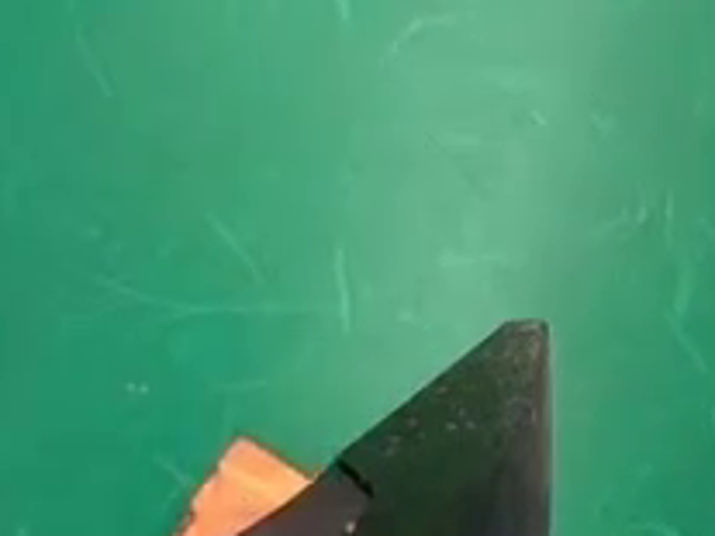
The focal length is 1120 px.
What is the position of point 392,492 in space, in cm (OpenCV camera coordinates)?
(0.3, 1.4, 7.3)

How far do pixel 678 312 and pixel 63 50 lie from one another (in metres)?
0.198

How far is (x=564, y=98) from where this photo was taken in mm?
348

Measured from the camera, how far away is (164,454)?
33.1 cm

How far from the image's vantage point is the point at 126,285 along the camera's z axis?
0.332m

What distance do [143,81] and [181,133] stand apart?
18mm

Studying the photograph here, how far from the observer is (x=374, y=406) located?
33.8 centimetres

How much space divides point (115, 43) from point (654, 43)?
0.538ft

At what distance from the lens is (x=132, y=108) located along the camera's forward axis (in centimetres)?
33.4

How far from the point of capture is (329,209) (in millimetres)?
338

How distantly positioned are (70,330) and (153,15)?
3.58 inches

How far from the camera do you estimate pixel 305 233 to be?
0.337 m

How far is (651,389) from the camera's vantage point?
347 millimetres

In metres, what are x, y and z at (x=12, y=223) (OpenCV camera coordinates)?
(-0.091, -0.013, 0.329)

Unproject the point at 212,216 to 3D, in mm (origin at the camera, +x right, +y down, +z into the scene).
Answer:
(-39, -15, 335)

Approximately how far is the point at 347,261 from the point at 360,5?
0.254 ft

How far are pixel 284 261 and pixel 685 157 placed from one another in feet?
0.429

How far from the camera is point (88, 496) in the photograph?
0.329 meters
